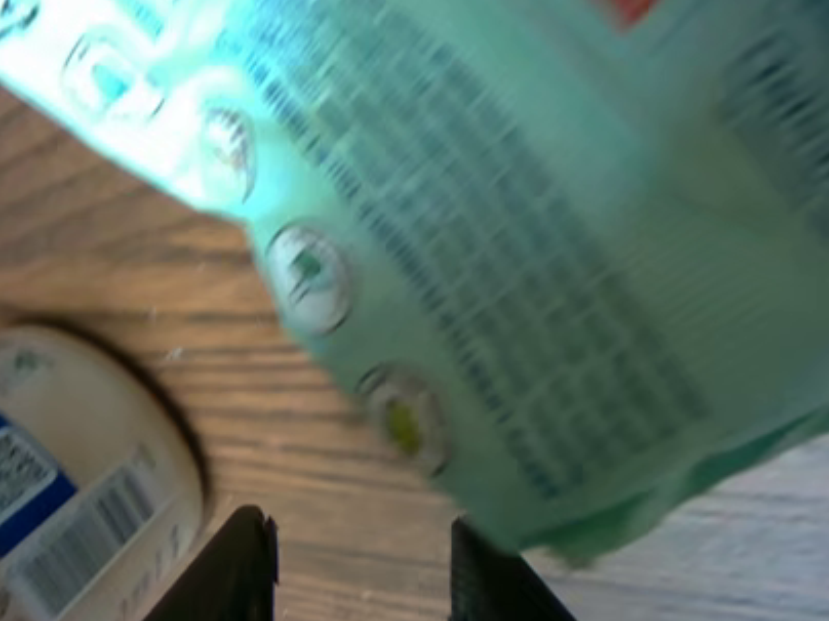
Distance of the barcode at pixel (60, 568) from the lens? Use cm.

11.3 centimetres

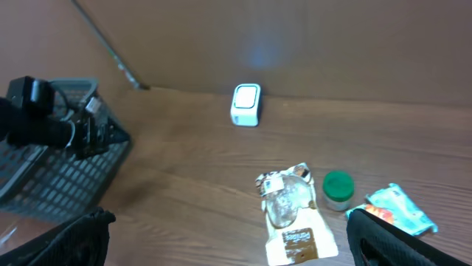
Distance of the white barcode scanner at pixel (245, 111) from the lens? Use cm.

77.8 centimetres

